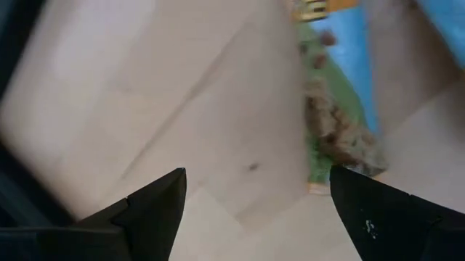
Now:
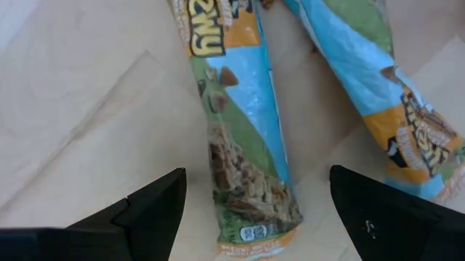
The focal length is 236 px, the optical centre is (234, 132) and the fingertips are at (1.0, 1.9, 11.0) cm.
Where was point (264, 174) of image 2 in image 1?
[356, 123]
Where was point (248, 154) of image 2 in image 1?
[342, 105]
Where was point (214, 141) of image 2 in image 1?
[312, 94]
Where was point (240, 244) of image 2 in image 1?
[327, 184]
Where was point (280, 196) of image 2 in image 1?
[368, 144]
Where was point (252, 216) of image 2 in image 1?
[341, 159]
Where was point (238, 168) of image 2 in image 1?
[333, 116]
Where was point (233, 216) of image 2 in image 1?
[323, 158]
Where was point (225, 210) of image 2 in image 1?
[316, 153]
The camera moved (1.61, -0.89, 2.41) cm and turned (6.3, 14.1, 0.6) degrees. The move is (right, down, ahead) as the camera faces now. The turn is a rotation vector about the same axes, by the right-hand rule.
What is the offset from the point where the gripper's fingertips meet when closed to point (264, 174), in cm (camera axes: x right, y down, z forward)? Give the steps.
Match in image 1: (356, 123)
Lens distortion: small
Corrected for the turn = (356, 123) rotated by (-6.3, -14.1, -0.6) degrees = (290, 148)
Shift in x = 290 - 264 = 26 px
Pixels from centre = 290 - 234 = 56 px
Depth = (focal length * move right - pixels from centre * move ahead) / shift = (236 * 1.61 - 56 * 2.41) / 26 = (379.96 - 134.96) / 26 = 245 / 26 = 9.4 cm
Right of the camera = (x - centre x) * depth / focal length = (264 - 234) * 9.4 / 236 = 1.2 cm
Down from the camera = (y - centre y) * depth / focal length = (174 - 132) * 9.4 / 236 = 1.7 cm
Offset = (right, down, depth) - fingertips = (1.2, 1.7, 9.4) - (1.0, 1.9, 11.0) = (0.2, -0.2, -1.6) cm
Would the fingertips close on that exact spot? yes
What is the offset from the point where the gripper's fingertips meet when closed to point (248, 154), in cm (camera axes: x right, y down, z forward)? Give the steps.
Match in image 1: (342, 105)
Lens distortion: small
Corrected for the turn = (342, 105) rotated by (-6.3, -14.1, -0.6) degrees = (277, 131)
Shift in x = 277 - 248 = 29 px
Pixels from centre = 277 - 234 = 43 px
Depth = (focal length * move right - pixels from centre * move ahead) / shift = (236 * 1.61 - 43 * 2.41) / 29 = (379.96 - 103.63) / 29 = 276.33 / 29 = 9.5 cm
Right of the camera = (x - centre x) * depth / focal length = (248 - 234) * 9.5 / 236 = 0.6 cm
Down from the camera = (y - centre y) * depth / focal length = (154 - 132) * 9.5 / 236 = 0.9 cm
Offset = (right, down, depth) - fingertips = (0.6, 0.9, 9.5) - (1.0, 1.9, 11.0) = (-0.4, -1.0, -1.5) cm
Would the fingertips close on that exact spot? maybe
